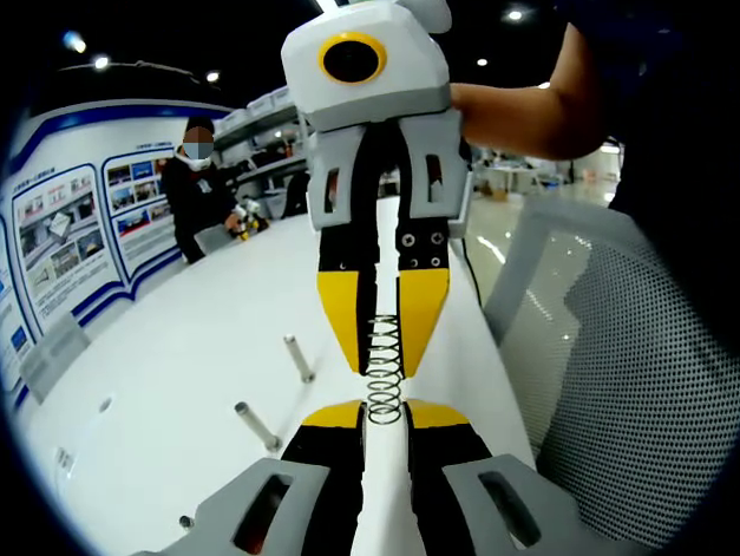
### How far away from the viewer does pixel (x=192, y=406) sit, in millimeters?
221mm, roughly.

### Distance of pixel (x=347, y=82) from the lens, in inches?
Somewhere near 3.3in.

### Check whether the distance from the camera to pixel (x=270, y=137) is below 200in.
yes

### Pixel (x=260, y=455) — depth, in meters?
0.166m.

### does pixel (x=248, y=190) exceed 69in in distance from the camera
yes

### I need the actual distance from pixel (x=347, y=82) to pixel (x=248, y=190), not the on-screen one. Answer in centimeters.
Close to 296.1cm.

